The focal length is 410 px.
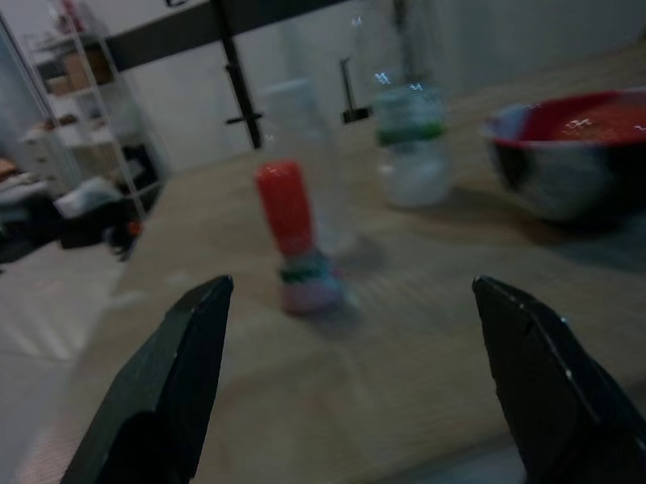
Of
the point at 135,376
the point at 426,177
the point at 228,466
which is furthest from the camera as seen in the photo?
the point at 426,177

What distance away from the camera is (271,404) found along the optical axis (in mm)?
206

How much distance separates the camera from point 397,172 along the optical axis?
35.7 cm

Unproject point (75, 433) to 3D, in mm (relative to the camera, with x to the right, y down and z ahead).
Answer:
(-135, 101, 216)

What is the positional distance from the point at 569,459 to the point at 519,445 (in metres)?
0.015

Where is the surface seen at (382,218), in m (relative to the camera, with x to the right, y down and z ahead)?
(0.050, -0.025, 0.368)

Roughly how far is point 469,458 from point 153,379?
139 mm

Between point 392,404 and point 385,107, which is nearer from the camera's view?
point 392,404

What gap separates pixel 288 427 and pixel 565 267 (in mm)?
190

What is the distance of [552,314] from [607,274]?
7.63 inches

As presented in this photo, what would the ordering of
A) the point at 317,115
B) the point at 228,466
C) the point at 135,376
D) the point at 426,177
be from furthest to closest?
the point at 426,177 > the point at 317,115 > the point at 228,466 > the point at 135,376

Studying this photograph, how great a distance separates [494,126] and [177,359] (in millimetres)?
304

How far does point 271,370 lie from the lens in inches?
8.98

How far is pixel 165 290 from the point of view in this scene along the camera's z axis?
0.341 meters

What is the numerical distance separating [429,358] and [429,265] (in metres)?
0.091

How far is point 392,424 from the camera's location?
18.0cm

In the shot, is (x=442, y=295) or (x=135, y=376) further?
(x=442, y=295)

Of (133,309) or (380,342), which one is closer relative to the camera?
(380,342)

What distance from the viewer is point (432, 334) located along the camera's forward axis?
0.226 meters

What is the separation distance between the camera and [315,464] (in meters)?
0.172

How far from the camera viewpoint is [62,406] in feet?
0.785

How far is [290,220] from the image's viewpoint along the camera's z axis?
0.772 feet

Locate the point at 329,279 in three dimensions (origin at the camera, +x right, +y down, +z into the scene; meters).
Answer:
(0.002, 0.022, 0.265)
